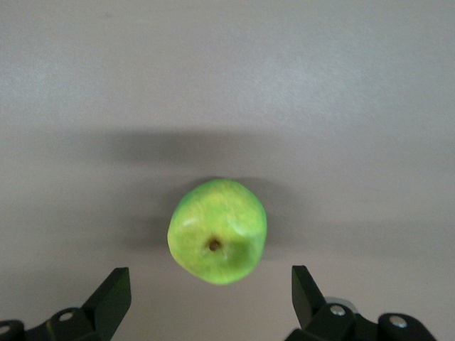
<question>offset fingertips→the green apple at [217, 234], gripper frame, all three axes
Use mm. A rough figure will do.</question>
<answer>3 to the right, 12 up and 33 forward</answer>
